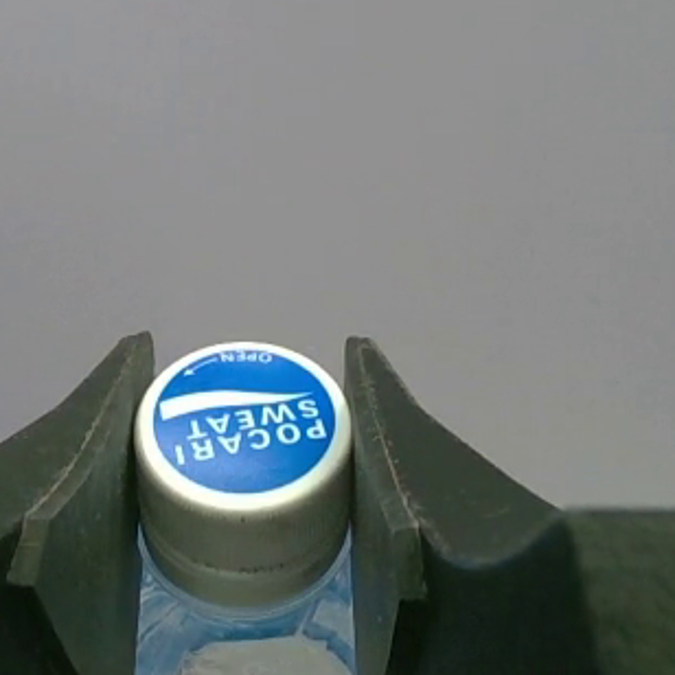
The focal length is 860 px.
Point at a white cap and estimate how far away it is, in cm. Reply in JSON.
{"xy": [244, 430], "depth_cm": 11.4}
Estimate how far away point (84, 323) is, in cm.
59.7
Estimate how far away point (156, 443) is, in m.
0.112
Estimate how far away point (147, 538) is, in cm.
11.8
